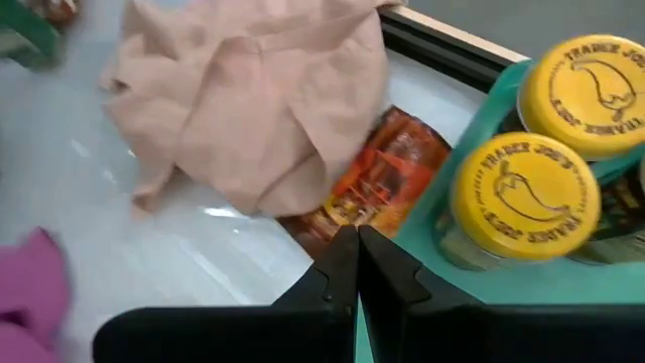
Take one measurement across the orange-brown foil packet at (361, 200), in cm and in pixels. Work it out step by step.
Real span ≈ 12.7 cm
Endpoints: (309, 254), (433, 129)
Span in the image = √((433 − 309)² + (254 − 129)²) = 176 px
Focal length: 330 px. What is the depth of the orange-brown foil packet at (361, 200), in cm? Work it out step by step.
Distance = focal length × real span ÷ span in the image = 330 × 12.7 ÷ 176 = 23.8 cm
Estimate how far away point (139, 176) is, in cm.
27.7
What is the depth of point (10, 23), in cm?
32.0
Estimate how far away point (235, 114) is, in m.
0.263
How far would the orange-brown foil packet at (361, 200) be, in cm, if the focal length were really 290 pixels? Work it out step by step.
Distance = focal length × real span ÷ span in the image = 290 × 12.7 ÷ 176 = 20.9 cm
